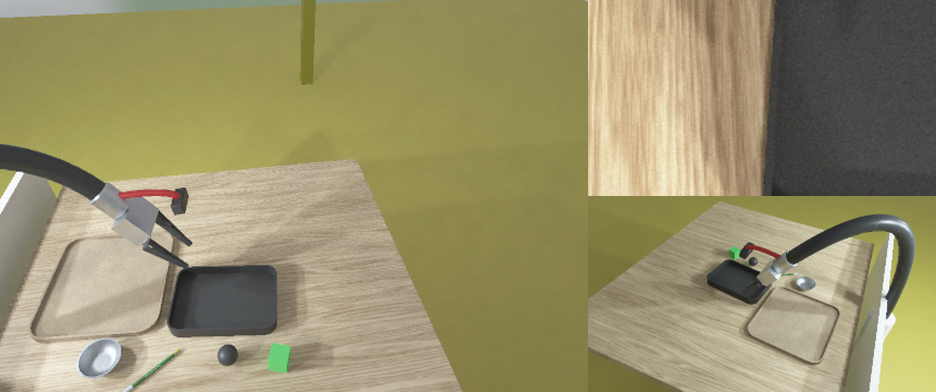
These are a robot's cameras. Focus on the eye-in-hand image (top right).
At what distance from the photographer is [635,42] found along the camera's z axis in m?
0.228

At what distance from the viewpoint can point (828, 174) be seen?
0.210 m

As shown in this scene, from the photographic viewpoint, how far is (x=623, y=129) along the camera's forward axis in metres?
0.217

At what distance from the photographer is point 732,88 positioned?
223mm

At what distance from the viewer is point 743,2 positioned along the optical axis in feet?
0.766

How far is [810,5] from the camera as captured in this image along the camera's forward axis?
230 millimetres

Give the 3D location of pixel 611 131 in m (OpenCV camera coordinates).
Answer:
(-0.082, 0.018, 0.217)

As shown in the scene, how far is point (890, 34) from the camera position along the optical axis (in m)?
0.227

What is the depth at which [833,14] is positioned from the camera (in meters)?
0.229

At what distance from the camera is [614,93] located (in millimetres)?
222

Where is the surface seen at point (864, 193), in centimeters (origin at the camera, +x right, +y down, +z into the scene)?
(5.7, 5.3, 20.8)
